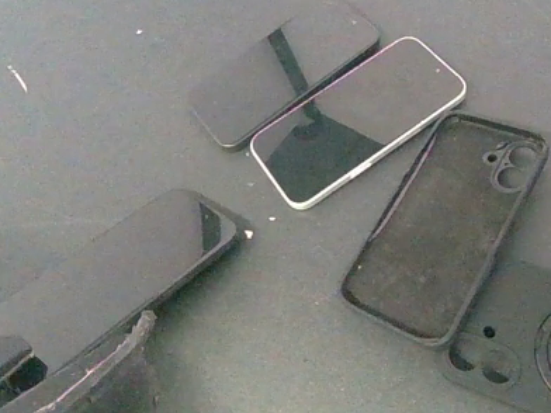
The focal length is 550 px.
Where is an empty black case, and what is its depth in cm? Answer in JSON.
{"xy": [447, 225], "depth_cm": 33.9}
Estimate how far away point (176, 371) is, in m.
0.32
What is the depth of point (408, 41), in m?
0.41
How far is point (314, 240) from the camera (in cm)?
35.0
